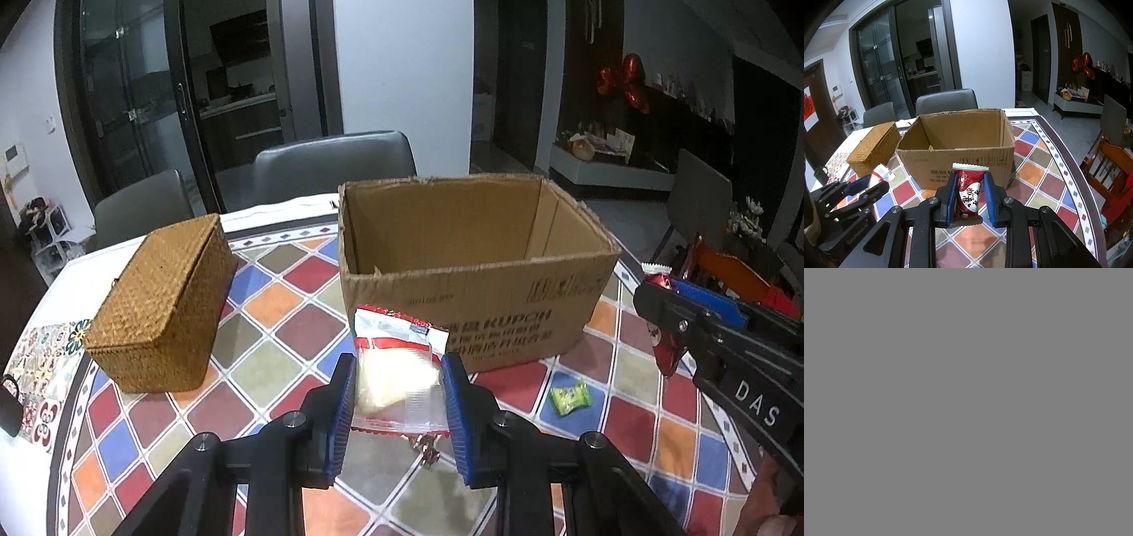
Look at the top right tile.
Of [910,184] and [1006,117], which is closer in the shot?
[1006,117]

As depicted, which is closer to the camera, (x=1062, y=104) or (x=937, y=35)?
(x=937, y=35)

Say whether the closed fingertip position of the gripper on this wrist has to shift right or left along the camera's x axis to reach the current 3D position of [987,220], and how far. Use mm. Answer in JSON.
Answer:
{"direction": "right", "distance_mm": 35}

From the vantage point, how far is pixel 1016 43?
2.71m

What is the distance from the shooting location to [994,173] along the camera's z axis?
239 millimetres

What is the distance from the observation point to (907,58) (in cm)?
279.3

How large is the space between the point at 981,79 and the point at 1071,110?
173.9cm

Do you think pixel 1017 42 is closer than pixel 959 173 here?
No

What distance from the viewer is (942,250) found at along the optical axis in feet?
0.62

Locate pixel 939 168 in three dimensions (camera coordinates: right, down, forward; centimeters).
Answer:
(-6.0, 5.2, 24.3)

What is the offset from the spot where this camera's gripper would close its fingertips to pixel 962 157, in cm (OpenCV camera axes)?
(-1.5, -1.1, 8.7)

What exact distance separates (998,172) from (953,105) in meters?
0.55

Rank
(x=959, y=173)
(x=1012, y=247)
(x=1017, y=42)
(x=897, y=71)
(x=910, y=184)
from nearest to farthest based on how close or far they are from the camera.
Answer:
(x=1012, y=247)
(x=959, y=173)
(x=910, y=184)
(x=897, y=71)
(x=1017, y=42)

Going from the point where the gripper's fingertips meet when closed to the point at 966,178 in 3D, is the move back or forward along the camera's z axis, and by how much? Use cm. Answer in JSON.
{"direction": "back", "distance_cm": 2.1}

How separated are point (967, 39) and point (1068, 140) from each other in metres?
1.79

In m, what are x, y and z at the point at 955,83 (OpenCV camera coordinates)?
(-0.167, -0.640, 1.290)

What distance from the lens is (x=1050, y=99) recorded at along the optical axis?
217.8cm

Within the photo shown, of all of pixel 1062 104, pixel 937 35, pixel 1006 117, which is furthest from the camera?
pixel 1062 104

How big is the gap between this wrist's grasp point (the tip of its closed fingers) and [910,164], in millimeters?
171

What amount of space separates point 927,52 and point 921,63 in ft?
1.36

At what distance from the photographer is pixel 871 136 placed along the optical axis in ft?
1.38

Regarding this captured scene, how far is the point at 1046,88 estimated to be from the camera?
2296mm

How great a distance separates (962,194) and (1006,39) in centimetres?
141.7

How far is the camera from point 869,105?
148.6 cm

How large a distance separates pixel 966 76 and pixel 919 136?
1122mm

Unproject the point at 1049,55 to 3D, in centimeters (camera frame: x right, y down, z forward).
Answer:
(163.3, -179.7, 178.5)

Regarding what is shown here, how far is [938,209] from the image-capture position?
0.07m
